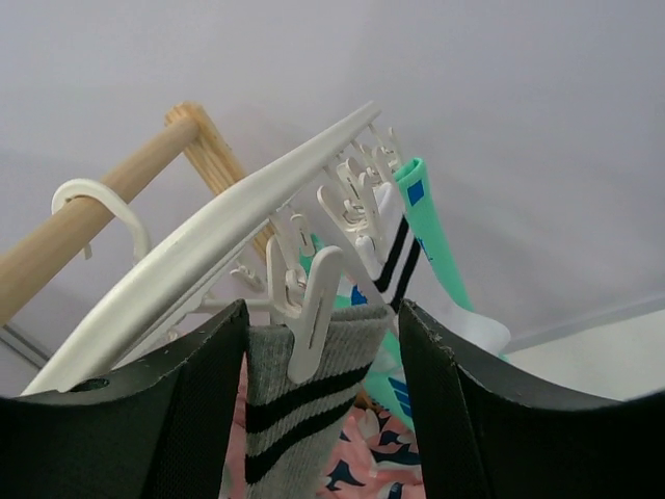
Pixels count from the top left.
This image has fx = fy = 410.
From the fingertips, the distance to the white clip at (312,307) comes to 0.008 meters.
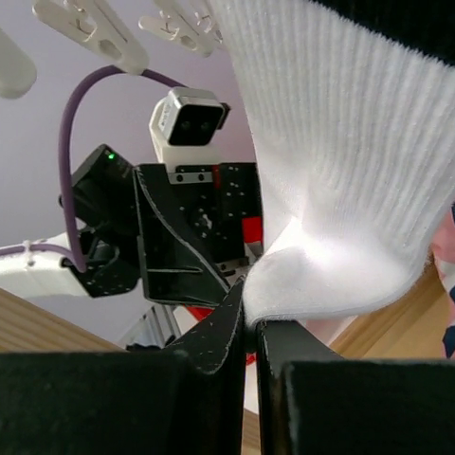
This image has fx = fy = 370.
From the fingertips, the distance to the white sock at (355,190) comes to 0.064 meters.
